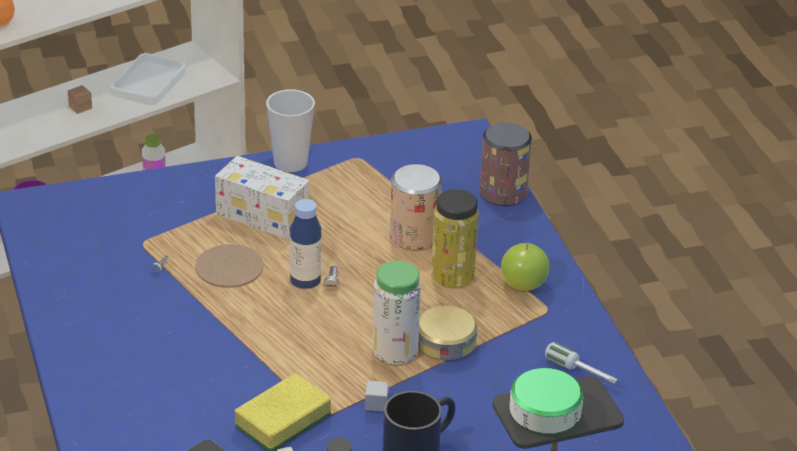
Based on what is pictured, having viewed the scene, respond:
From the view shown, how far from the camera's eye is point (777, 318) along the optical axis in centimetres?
385.7

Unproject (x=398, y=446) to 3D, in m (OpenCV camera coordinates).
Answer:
(0.001, 0.284, 2.588)

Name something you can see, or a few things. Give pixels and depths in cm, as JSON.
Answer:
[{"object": "jar", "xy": [396, 312], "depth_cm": 272.2}, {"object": "screwdriver", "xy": [572, 361], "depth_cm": 277.5}]

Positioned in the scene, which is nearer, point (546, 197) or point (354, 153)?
point (354, 153)

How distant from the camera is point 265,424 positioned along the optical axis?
8.637ft

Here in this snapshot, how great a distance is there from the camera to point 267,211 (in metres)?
2.997

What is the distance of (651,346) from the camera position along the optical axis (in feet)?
12.396

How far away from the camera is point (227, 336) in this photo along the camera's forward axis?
2.826 m

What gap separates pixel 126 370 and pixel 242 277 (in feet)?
0.824

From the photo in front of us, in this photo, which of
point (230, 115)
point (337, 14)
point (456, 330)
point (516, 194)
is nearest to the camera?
point (456, 330)

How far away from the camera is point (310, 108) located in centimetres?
309.6

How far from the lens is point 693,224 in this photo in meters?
4.094

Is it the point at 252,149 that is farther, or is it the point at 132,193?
the point at 252,149

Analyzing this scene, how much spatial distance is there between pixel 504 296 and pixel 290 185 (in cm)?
36.1

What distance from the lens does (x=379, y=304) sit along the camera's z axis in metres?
2.729

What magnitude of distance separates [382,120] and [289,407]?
1.770m

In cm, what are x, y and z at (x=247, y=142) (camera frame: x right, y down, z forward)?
(-32.0, -17.6, 428.2)

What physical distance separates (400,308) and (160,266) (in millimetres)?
410
